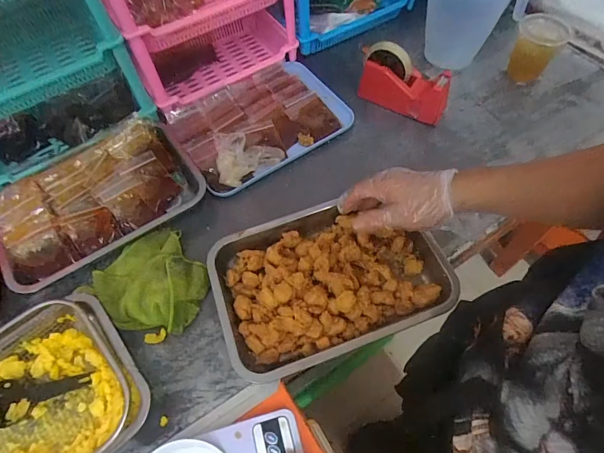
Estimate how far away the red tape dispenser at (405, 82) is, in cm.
69.4
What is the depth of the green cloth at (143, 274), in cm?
55.3
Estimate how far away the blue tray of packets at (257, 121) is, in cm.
70.7
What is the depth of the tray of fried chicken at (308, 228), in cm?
53.9
